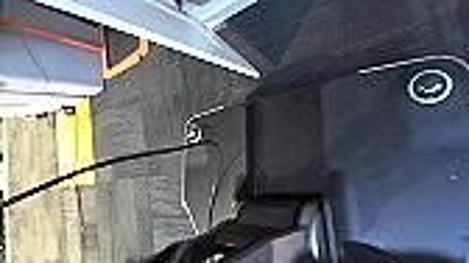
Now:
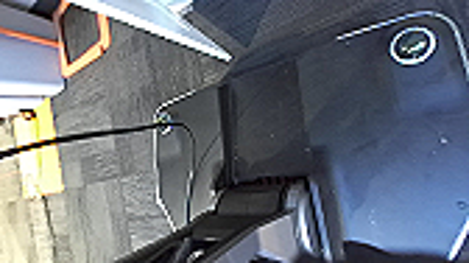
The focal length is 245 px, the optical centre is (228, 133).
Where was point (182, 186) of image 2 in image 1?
[207, 192]
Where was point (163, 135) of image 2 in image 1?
[192, 143]
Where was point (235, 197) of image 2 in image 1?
[255, 208]
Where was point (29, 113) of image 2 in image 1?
[70, 109]
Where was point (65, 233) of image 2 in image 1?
[93, 222]
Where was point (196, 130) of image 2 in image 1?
[223, 142]
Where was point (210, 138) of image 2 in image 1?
[236, 151]
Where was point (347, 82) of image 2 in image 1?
[366, 114]
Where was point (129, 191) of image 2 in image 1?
[155, 190]
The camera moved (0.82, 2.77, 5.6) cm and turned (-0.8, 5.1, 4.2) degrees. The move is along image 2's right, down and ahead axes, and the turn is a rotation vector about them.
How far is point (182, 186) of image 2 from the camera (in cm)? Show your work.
Same point in image 1: (207, 192)
Lens distortion: small
With the camera's turn undone = (207, 192) rotated by (0.8, -5.1, -4.2) degrees = (189, 191)
Shift in x = 189 - 182 = 7 px, too small to triangulate
Depth ≈ 61.4 cm
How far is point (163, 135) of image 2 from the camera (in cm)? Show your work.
Same point in image 1: (192, 143)
Lens distortion: small
With the camera's turn undone = (192, 143) rotated by (0.8, -5.1, -4.2) degrees = (170, 143)
Shift in y = 143 - 135 = 8 px, too small to triangulate
Depth ≈ 66.5 cm
